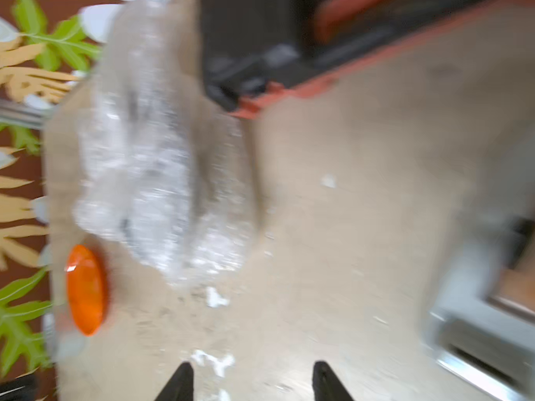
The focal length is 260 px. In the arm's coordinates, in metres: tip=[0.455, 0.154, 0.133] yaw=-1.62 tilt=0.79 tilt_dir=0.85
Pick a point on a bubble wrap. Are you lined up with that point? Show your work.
Bubble wrap: pixel (167, 198)
Spot straight below the gripper: (355, 302)
Error right in the picture: about -0.124 m
Error up in the picture: about 0.072 m
Picture right, in the arm's axes = (cos(yaw), sin(yaw)) = (cos(-1.62), sin(-1.62)) = (-0.049, -0.999)
Picture up, in the arm's axes = (-sin(yaw), cos(yaw)) = (0.999, -0.049)
Move = error right * picture right + error up * picture up = -0.124 * (-0.049, -0.999) + 0.072 * (0.999, -0.049) = (0.078, 0.120) m
Target = tip + move = (0.455, 0.154) + (0.078, 0.120) = (0.533, 0.274) m
Distance to move = sqrt(0.078^2 + 0.120^2) = 0.143 m
Lined up (within 0.02 m)? 0.143 >= 0.02, so no
